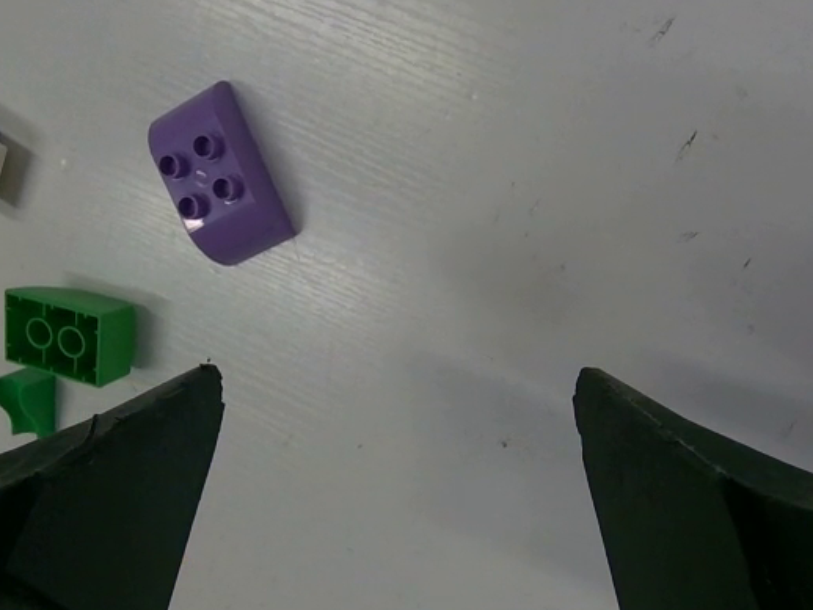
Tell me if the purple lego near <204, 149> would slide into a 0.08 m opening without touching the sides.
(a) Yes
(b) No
(a)
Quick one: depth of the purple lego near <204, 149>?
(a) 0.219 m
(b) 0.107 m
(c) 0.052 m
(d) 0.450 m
(a)
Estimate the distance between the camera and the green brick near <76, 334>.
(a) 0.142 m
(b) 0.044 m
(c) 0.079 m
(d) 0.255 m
(d)
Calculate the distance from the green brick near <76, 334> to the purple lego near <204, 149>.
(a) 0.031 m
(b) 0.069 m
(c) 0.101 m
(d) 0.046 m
(c)
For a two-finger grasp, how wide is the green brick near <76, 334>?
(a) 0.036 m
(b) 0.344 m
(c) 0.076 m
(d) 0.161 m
(a)
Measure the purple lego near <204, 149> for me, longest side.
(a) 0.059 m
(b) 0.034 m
(a)
